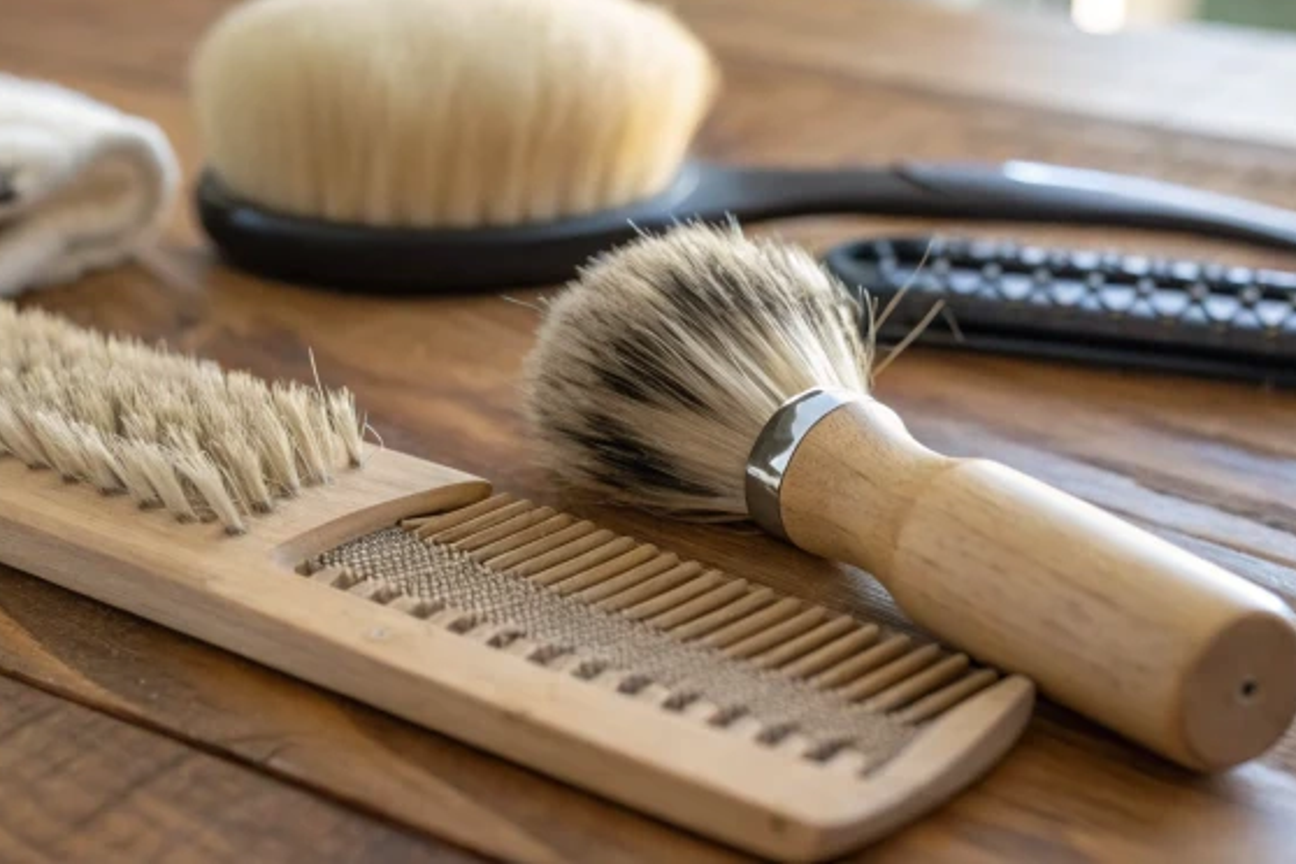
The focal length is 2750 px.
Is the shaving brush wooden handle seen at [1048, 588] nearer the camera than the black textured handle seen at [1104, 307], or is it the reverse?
the shaving brush wooden handle

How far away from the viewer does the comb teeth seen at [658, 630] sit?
12 in

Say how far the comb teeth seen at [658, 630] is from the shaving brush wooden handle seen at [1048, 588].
2 in

